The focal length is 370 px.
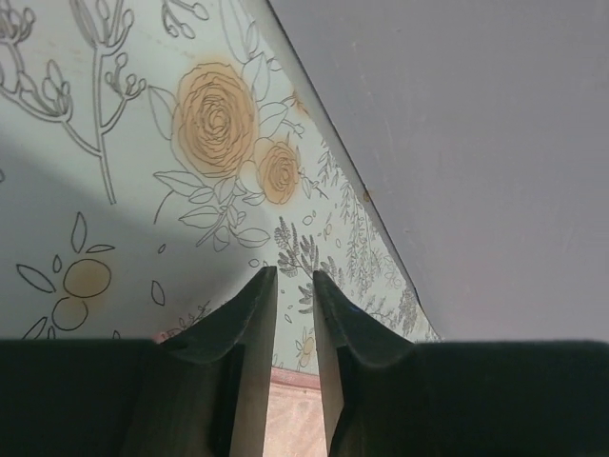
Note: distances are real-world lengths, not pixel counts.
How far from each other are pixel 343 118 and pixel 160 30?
0.415 feet

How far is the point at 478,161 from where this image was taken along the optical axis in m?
0.201

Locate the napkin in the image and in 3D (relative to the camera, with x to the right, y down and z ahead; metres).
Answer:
(286,414), at (-0.006, 0.101, 0.206)

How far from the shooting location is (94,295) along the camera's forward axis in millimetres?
104

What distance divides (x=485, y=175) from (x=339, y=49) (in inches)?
4.25

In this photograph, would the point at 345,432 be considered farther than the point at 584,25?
No

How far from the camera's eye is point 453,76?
0.159 metres

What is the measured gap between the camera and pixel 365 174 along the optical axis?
26.0 cm

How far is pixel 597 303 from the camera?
0.940ft

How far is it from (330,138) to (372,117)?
0.028 m

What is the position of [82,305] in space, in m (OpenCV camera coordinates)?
(-0.059, 0.020, 0.102)

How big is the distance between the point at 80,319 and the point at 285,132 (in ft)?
0.346

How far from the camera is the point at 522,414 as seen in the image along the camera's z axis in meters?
0.030

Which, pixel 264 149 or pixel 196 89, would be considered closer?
pixel 196 89

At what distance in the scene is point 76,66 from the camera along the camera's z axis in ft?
0.296

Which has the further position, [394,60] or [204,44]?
[394,60]

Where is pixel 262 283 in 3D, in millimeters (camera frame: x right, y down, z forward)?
(-12, 17, 126)

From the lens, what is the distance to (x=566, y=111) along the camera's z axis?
0.151 meters
